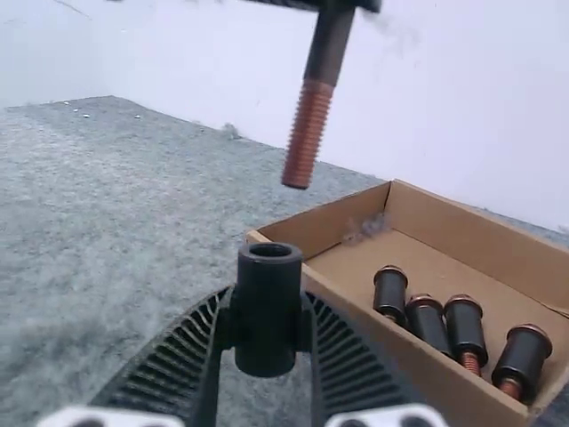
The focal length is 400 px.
Query: Can you tell how far the box at (498, 249) is from the camera?
Result: ~11.6in.
Query: Between the surface at (467, 75) and the surface at (299, 334), which is further from where the shot was taken?
Result: The surface at (467, 75).
Query: Guess how far the black sleeve at (268, 298) is from the lens.
Result: ~4.5in.
Query: Guess how far the surface at (127, 156) is from the lens.
Result: ~18.4in.
Query: How far is the surface at (209, 135) from where the picture was taken?
Result: ~22.1in.
Query: Length of the straight line joining the surface at (467, 75) and the black sleeve at (268, 298)?
Result: ~14.9in.
